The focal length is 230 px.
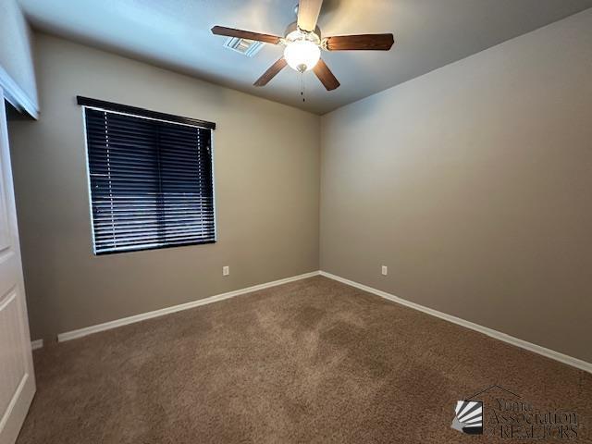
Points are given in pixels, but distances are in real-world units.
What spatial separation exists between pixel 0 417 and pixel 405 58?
3.63 metres

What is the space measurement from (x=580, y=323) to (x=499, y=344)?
0.55 meters

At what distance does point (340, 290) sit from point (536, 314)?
1904mm

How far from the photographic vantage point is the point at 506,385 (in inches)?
62.7

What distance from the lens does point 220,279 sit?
2.95m

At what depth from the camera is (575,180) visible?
1.73 m

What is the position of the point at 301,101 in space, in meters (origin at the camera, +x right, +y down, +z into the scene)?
(0.07, -1.65, 3.21)

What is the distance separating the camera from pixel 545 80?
71.3 inches

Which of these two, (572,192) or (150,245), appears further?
(150,245)

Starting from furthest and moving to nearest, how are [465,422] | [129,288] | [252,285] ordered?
[252,285]
[129,288]
[465,422]

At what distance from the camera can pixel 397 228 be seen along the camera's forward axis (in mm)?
2865

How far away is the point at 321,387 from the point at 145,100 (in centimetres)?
298

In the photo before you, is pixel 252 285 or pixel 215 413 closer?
pixel 215 413

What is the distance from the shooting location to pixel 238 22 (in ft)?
5.86

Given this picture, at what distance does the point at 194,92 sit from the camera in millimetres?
2629

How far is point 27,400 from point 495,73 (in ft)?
13.5

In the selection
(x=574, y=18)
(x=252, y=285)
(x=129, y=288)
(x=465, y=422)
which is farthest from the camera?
(x=252, y=285)

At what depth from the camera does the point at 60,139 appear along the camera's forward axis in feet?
6.57

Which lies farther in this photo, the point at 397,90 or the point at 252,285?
the point at 252,285

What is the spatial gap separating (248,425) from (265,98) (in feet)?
10.9

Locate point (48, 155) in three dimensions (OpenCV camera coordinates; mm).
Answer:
(-2075, -555, 1966)

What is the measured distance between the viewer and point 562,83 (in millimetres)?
1744

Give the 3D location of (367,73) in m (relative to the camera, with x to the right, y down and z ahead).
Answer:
(0.76, -1.57, 2.48)
